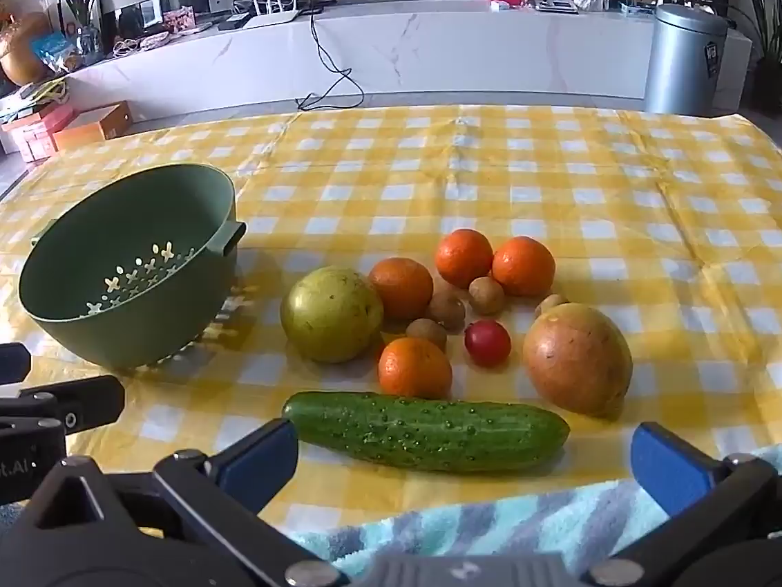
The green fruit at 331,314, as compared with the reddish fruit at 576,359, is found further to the left in the image.
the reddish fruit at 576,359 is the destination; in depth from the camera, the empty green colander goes closer
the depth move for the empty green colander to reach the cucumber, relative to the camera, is closer
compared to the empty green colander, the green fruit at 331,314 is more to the right in this shot.
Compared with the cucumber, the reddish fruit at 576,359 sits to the right in the photo.
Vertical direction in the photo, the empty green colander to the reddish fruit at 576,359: down.
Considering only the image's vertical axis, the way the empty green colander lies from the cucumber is up.
